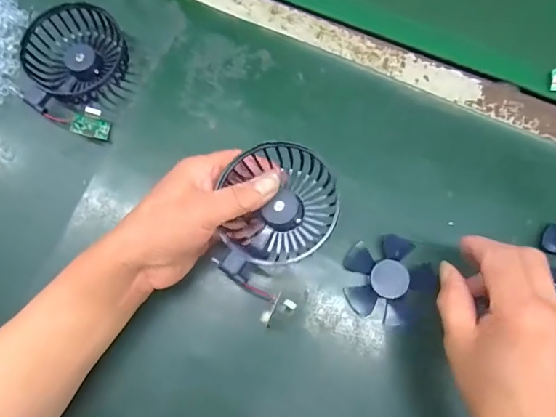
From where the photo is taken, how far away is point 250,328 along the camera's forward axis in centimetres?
33.7

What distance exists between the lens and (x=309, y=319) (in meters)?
0.34

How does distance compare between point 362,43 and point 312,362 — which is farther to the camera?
point 362,43

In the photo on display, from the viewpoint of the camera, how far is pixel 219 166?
30.6 centimetres

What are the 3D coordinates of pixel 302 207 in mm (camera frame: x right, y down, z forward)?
(19, -1, 311)

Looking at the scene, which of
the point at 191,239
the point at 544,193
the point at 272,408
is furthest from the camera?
the point at 544,193

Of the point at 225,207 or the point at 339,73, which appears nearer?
the point at 225,207

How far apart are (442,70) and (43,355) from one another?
40.5cm

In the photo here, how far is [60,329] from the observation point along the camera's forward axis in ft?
0.89

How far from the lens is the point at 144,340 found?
33.4 centimetres

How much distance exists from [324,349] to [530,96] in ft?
0.96

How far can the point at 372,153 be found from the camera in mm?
372

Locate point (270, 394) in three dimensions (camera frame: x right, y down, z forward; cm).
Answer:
(-0.7, 14.8, 32.8)

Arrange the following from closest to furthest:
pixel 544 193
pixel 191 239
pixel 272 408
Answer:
pixel 191 239, pixel 272 408, pixel 544 193

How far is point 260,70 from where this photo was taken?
1.267 ft

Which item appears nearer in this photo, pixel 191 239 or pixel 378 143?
pixel 191 239

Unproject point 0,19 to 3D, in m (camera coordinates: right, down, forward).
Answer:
(-0.262, -0.178, 0.380)

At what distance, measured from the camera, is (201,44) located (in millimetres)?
390

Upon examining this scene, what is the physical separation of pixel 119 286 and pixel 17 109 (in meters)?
0.24

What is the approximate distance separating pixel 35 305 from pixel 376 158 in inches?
11.57

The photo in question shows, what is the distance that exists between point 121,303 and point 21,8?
314mm

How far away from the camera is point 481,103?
38.4 cm

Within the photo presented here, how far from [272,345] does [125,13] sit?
0.34 meters
